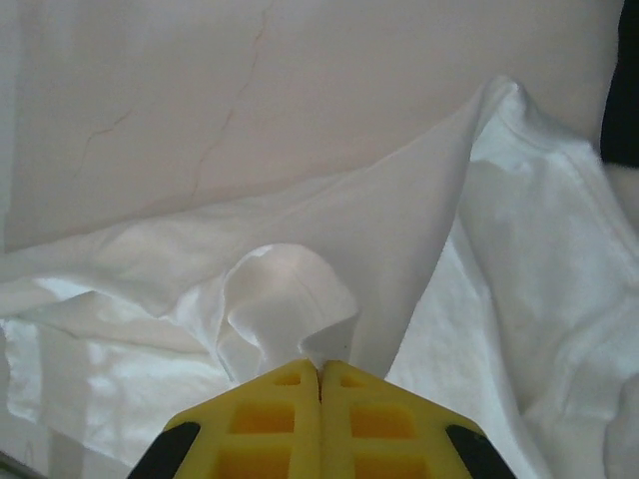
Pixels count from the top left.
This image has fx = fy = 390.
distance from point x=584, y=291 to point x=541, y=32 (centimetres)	12.6
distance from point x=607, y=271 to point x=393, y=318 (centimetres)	11.8
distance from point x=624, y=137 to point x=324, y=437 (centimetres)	17.8
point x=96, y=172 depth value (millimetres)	384
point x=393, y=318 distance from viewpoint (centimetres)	13.6
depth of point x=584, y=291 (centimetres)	18.6
